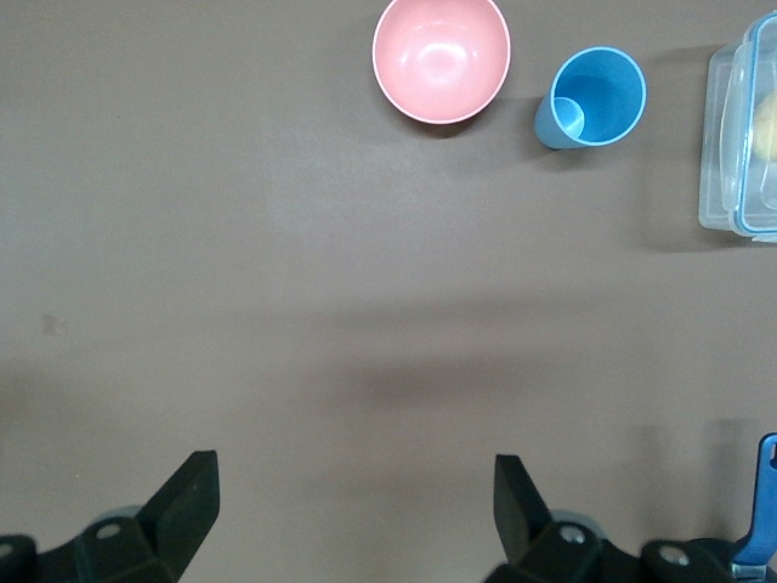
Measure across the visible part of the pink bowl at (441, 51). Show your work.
Actual size ≈ 13.4 cm
Edges: (373, 61), (509, 61)
Size in pixels = 509 − 373 = 136 px
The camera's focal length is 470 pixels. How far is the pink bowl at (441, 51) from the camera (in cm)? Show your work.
Depth = focal length × actual size / size in pixels = 470 × 13.4 / 136 = 46.3 cm
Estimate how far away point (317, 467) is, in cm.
57.9
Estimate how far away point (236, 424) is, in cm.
57.4
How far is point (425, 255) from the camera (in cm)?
54.0
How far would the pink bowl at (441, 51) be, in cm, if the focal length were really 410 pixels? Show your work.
Depth = focal length × actual size / size in pixels = 410 × 13.4 / 136 = 40.4 cm
